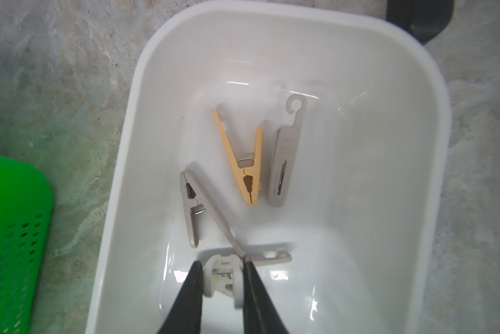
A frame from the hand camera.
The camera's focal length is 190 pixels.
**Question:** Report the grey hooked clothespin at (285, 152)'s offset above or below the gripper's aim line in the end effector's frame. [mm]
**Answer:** up by 31

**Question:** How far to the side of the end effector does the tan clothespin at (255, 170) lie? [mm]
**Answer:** right by 21

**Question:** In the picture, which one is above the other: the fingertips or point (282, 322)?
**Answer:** the fingertips

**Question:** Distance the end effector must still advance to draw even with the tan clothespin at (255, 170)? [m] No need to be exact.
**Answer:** 0.07

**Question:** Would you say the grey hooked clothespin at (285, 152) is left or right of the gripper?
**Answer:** right

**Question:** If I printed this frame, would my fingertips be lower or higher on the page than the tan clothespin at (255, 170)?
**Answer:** lower

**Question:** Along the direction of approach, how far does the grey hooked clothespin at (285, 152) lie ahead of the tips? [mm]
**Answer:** 68

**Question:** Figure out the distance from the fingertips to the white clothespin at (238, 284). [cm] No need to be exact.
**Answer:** 1

